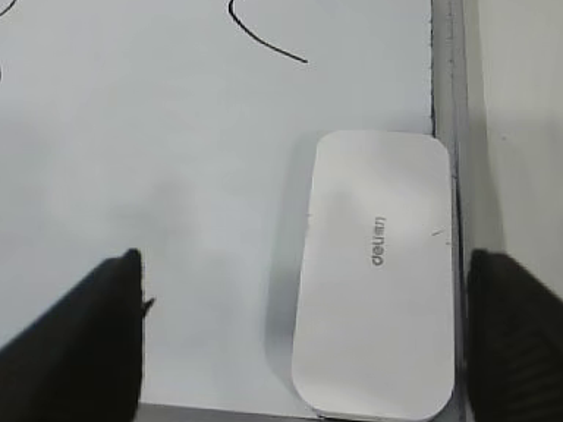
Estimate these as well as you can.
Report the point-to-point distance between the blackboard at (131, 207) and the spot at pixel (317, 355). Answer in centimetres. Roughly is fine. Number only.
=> 11
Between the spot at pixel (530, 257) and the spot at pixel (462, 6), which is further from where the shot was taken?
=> spot at pixel (462, 6)
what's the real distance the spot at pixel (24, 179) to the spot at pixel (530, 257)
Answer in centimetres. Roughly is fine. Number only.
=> 22
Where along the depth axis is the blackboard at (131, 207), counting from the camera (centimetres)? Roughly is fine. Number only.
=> 31
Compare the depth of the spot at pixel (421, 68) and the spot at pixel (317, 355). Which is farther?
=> spot at pixel (421, 68)
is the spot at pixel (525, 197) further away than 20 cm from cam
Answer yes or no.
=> yes
